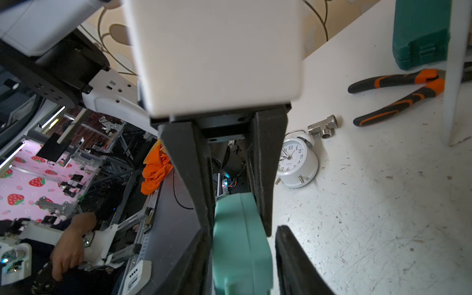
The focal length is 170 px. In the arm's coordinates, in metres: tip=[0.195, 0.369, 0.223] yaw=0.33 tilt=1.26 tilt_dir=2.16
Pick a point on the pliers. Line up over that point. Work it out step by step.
Pliers: at (431, 76)
Spot straight below the gripper: (242, 239)
Offset right in the picture ≈ 0.206 m
Offset up in the picture ≈ 0.206 m
Picture right, in the arm's axes = (cos(yaw), sin(yaw)) = (cos(0.33), sin(0.33)) = (0.946, 0.324)
Picture up, in the arm's axes = (-sin(yaw), cos(yaw)) = (-0.324, 0.946)
Move = offset right × picture right + offset up × picture up = 0.206 × (0.946, 0.324) + 0.206 × (-0.324, 0.946) = (0.128, 0.262) m
Goal = tip + move = (0.195, 0.369) + (0.128, 0.262) = (0.323, 0.631) m
Length of the move = √(0.128² + 0.262²) = 0.292 m
Lined up already (within 0.02 m)? 0.292 ≥ 0.02, so no
